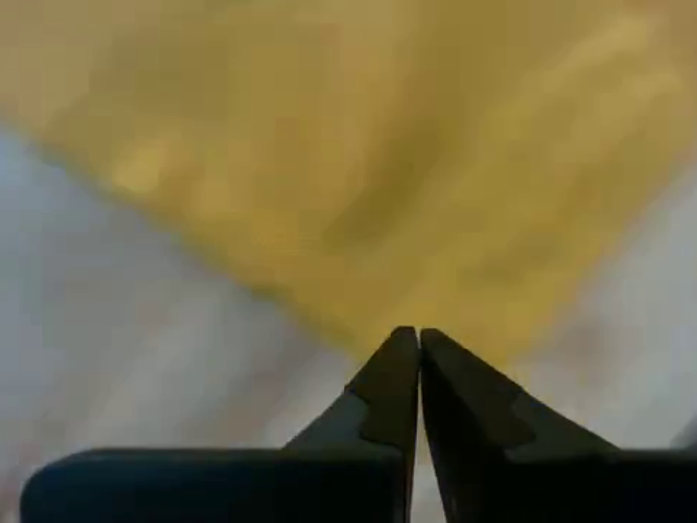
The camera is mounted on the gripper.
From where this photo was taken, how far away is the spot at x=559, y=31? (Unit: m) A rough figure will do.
The camera is 0.11m from the spot at x=559, y=31.

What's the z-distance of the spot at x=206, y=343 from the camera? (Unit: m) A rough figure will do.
0.12m, roughly.

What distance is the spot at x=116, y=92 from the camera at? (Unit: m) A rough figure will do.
Its depth is about 0.10m.

